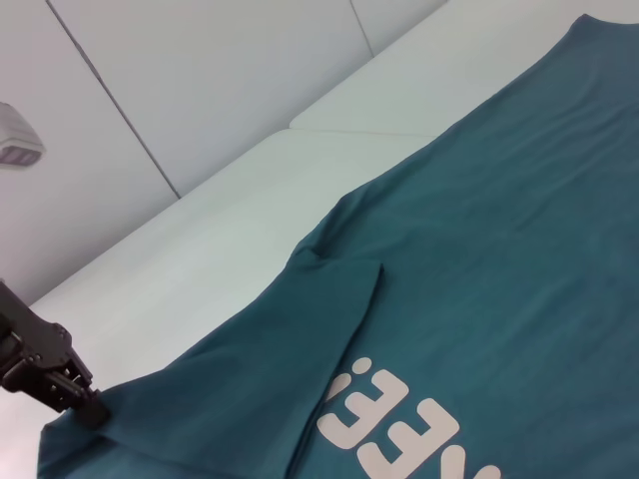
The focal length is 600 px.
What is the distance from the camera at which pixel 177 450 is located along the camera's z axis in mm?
387

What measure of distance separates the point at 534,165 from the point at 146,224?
526 millimetres

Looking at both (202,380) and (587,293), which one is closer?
(587,293)

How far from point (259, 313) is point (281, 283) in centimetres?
3.4

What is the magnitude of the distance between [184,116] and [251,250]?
324mm

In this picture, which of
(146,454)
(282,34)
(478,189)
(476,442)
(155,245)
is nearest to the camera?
(476,442)

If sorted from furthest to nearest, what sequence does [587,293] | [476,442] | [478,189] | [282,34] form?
[282,34]
[478,189]
[587,293]
[476,442]

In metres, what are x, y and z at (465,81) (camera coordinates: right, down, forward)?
(0.162, -0.186, 0.703)

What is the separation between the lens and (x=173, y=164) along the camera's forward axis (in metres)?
0.84

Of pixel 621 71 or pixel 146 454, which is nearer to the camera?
pixel 146 454

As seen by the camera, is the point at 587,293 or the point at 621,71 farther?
the point at 621,71

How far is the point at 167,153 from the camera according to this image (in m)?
0.83

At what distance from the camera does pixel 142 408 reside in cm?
41.7

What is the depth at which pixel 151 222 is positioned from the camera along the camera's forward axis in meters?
0.81

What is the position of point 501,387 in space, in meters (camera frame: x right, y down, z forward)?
(0.092, 0.076, 0.319)

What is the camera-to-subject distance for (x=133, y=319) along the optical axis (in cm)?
59.4

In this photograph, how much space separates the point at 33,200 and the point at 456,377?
61.0cm

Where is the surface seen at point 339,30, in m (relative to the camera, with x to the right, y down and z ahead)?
(0.023, -0.329, 0.944)

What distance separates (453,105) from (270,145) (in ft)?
0.94

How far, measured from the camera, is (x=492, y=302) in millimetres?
374

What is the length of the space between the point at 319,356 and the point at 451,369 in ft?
0.32

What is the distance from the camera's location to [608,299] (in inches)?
13.25

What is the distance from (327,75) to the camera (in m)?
0.95
